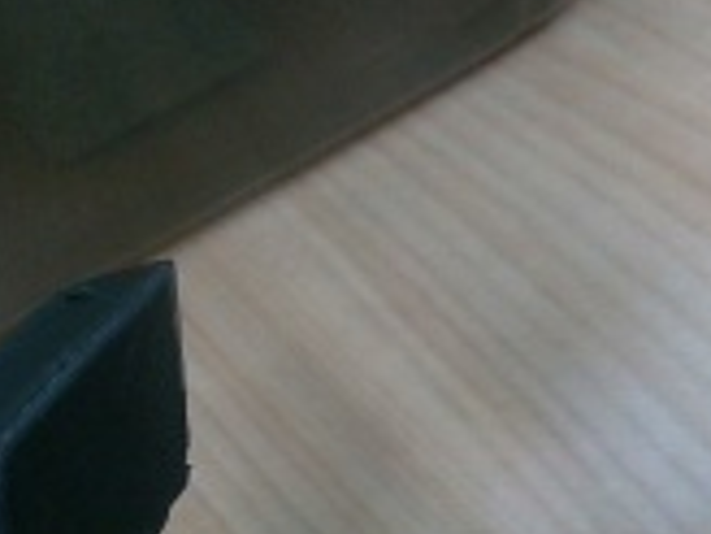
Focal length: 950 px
By my estimate, the point at (518, 93) is 19.1 centimeters from the camera.
By my estimate, the point at (483, 162) is 18.1 centimeters from the camera.
By my estimate, the point at (327, 123) is 18.7 centimeters from the camera.
By my estimate, the point at (210, 436) is 15.3 centimeters from the camera.
By my estimate, the point at (253, 58) is 16.6 centimeters from the camera.
